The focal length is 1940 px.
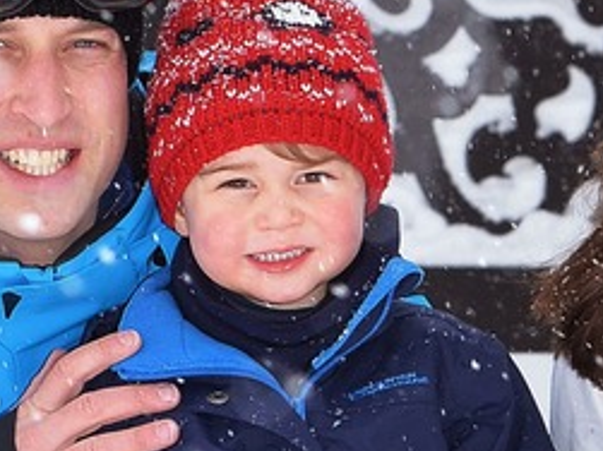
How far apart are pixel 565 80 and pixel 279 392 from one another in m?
3.93

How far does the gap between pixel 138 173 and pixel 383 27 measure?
3452mm

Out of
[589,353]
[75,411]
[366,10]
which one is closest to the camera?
[75,411]

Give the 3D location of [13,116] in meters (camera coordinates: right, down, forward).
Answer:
(-0.40, -0.15, 2.76)

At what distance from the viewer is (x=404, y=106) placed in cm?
635

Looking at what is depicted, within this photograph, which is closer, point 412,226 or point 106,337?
point 106,337

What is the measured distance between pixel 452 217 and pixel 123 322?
377cm

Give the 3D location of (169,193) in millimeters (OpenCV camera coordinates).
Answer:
(-184, -45, 2748)

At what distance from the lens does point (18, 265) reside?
272 centimetres

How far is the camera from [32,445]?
2.42m

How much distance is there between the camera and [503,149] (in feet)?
20.9

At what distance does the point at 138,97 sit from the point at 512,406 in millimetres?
774

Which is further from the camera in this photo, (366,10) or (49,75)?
(366,10)

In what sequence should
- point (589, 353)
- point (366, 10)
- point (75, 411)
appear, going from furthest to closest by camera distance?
1. point (366, 10)
2. point (589, 353)
3. point (75, 411)

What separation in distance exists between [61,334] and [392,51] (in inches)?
142

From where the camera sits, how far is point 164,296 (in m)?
2.69

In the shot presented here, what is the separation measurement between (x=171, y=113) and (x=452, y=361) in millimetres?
521

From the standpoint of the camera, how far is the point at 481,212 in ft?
20.9

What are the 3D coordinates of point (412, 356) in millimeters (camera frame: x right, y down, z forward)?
(153, 182, 2690)

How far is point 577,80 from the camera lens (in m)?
6.30

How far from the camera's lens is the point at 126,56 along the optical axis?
9.73ft

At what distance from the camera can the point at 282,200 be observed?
265 cm
